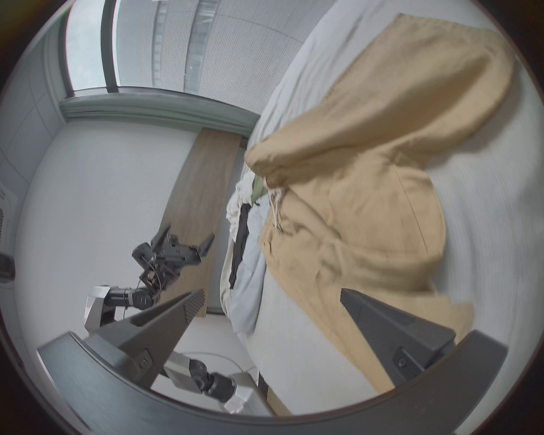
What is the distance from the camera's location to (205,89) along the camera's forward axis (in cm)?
95.1

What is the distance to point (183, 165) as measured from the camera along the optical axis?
1009mm

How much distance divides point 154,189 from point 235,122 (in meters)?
0.87

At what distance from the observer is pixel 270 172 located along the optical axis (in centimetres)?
30.9

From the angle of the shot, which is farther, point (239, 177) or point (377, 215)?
point (239, 177)

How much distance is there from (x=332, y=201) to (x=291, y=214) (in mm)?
124

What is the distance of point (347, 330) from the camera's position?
121mm

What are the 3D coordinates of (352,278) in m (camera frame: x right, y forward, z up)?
(0.068, 0.108, -0.050)

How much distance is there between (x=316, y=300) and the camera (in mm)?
175

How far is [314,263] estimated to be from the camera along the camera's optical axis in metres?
0.20

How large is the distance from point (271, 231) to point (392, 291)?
10.68 inches

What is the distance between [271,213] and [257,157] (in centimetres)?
13.5

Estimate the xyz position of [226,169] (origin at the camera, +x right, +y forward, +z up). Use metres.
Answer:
(-0.358, 1.126, 0.400)

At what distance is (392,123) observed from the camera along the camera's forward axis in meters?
0.09

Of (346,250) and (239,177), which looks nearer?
(346,250)

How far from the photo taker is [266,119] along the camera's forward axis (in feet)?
2.47

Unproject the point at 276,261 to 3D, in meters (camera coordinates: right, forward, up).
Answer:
(0.012, 0.291, -0.087)

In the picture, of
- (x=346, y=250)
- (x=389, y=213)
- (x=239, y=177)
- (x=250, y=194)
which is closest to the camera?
(x=389, y=213)

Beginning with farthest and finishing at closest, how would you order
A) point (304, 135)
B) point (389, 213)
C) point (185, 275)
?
point (185, 275)
point (304, 135)
point (389, 213)

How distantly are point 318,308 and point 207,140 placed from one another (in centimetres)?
141.8

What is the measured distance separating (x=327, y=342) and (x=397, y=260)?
141 mm

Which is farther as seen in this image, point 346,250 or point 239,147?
point 239,147

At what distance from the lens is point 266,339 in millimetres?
264
